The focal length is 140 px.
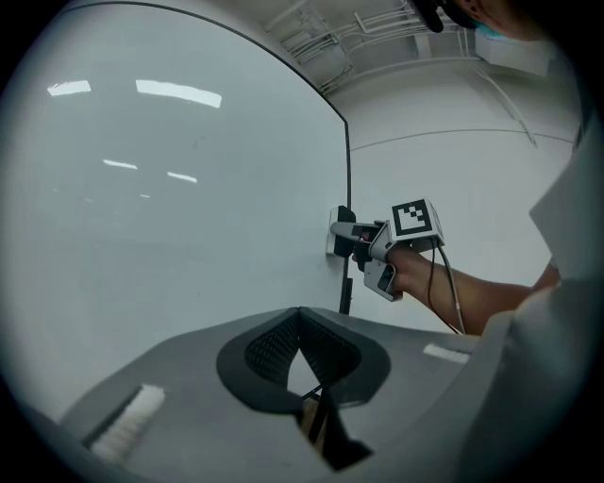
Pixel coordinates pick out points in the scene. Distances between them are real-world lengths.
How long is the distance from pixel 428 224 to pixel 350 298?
0.281 m

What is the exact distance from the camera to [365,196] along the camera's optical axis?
3.088 ft

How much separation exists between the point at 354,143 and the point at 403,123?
45.6cm

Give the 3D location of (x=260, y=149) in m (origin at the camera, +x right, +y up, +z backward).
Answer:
(-0.066, 0.145, -0.200)

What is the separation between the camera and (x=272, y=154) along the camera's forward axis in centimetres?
21.7

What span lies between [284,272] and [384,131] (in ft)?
4.455

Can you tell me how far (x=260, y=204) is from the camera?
0.200m

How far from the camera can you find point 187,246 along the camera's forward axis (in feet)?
0.433

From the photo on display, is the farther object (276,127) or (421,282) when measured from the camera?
(276,127)

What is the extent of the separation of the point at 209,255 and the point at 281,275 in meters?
0.111

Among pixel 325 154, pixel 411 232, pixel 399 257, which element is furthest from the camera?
pixel 325 154

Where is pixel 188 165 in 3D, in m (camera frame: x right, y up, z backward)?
(-0.134, 0.088, -0.131)

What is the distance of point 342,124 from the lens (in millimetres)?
420

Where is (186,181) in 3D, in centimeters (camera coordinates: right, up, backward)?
(-13.2, 6.8, -13.1)

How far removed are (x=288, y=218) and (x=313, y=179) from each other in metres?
0.117

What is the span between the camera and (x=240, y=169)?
178 mm

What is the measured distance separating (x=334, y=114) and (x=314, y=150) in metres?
0.260

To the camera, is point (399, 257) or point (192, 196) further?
point (399, 257)

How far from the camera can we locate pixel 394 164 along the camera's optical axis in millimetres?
841

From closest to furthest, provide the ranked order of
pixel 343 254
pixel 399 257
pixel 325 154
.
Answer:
pixel 399 257, pixel 343 254, pixel 325 154

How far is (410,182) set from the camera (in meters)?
0.767

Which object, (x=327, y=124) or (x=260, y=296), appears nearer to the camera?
(x=260, y=296)

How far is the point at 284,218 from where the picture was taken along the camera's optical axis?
23.0cm
